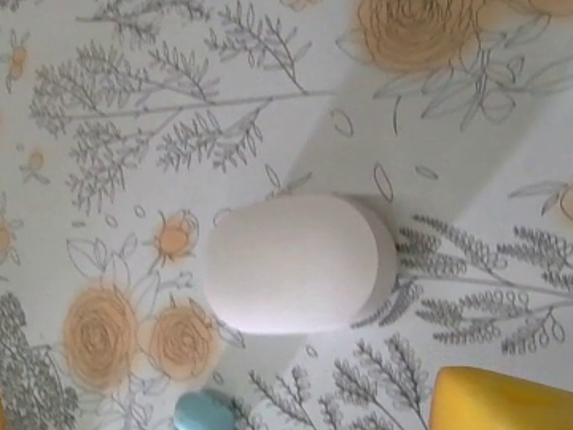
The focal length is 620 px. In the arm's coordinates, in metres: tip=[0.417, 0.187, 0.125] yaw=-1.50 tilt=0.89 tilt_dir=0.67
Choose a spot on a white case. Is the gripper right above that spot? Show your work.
White case: at (301, 263)
Going straight down, the gripper lands at: (428, 362)
Offset right in the image ≈ -0.026 m
Offset up in the image ≈ 0.028 m
Image right, in the arm's axes = (cos(yaw), sin(yaw)) = (cos(-1.50), sin(-1.50)) = (0.071, -0.997)
Image up, in the arm's axes = (-sin(yaw), cos(yaw)) = (0.997, 0.071)
Move = offset right * image right + offset up * image up = -0.026 * (0.071, -0.997) + 0.028 * (0.997, 0.071) = (0.026, 0.028) m
New position = tip + move = (0.417, 0.187) + (0.026, 0.028) = (0.443, 0.215) m
Length of the move = sqrt(0.026^2 + 0.028^2) = 0.038 m
Lined up (within 0.02 m)? 0.038 >= 0.02, so no
